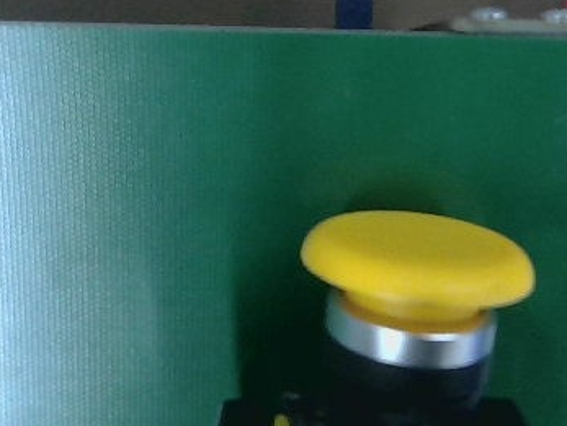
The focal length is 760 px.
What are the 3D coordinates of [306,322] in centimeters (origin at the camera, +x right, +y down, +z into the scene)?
(0.5, 2.2, 15.5)

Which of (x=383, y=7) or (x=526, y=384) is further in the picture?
(x=383, y=7)

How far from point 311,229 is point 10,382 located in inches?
2.72

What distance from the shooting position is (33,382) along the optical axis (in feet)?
0.522

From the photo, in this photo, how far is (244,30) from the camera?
144 millimetres

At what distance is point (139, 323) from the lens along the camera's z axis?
0.156 metres

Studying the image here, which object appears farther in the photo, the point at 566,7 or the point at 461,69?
the point at 566,7

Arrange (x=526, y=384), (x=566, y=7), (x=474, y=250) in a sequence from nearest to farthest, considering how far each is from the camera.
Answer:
(x=474, y=250) → (x=526, y=384) → (x=566, y=7)

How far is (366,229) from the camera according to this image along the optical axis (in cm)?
14.2

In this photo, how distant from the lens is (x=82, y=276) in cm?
15.5

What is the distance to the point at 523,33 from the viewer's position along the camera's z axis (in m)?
0.144

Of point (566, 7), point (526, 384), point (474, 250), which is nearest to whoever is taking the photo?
point (474, 250)

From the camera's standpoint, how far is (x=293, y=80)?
146 millimetres

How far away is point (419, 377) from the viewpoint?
0.433 ft

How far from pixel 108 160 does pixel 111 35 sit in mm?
24

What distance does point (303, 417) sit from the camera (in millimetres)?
143

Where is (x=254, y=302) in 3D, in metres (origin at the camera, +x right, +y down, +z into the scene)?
(-0.006, 0.018, 0.155)

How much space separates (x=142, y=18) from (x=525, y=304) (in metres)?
0.127

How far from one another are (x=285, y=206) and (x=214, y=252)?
0.017m

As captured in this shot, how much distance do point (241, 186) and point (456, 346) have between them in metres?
0.051

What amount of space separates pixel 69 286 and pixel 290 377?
4.8 centimetres

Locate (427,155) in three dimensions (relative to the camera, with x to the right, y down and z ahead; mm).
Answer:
(28, -11, 149)

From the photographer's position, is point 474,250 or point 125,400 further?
point 125,400
